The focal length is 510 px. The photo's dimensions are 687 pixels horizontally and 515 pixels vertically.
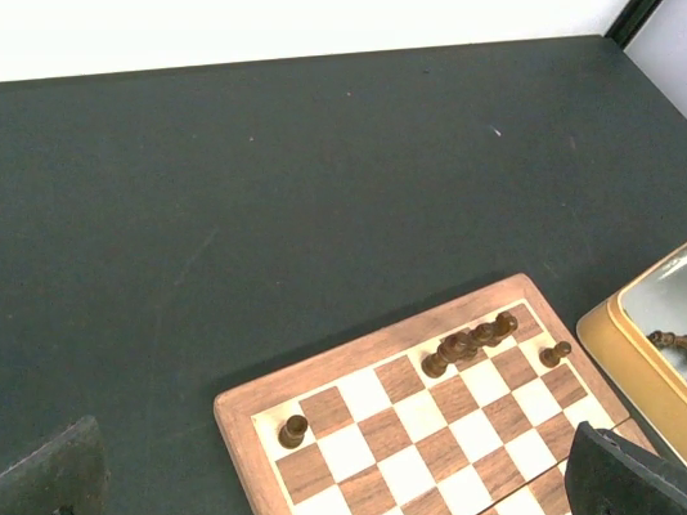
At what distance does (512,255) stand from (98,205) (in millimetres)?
378

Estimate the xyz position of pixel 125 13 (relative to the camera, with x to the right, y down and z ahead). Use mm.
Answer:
(-207, -231, 481)

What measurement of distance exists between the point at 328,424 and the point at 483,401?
11.9 cm

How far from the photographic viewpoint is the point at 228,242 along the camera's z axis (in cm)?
42.8

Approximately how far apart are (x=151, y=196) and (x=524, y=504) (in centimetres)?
37.8

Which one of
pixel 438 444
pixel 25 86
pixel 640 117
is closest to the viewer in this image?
pixel 438 444

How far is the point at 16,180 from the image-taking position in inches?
16.37

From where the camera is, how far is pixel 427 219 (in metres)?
0.49

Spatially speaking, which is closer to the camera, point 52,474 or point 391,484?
point 52,474

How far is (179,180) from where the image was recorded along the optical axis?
45.1cm

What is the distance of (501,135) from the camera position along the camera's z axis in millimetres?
586

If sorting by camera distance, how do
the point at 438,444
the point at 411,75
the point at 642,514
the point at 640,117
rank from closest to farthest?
1. the point at 642,514
2. the point at 438,444
3. the point at 411,75
4. the point at 640,117

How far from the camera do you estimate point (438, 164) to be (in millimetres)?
537

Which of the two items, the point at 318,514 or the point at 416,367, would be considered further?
the point at 416,367

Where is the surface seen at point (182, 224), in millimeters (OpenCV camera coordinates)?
(-137, -28, 427)

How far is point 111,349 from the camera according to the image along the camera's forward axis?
357 millimetres

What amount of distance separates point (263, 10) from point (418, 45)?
224 millimetres

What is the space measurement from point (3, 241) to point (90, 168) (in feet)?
0.31

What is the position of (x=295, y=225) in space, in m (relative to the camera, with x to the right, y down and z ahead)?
(-0.043, -0.028, 0.452)

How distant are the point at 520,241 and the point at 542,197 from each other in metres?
0.07

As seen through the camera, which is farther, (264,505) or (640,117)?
(640,117)

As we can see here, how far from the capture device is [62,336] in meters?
0.35

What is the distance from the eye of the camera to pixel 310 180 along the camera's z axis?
485mm
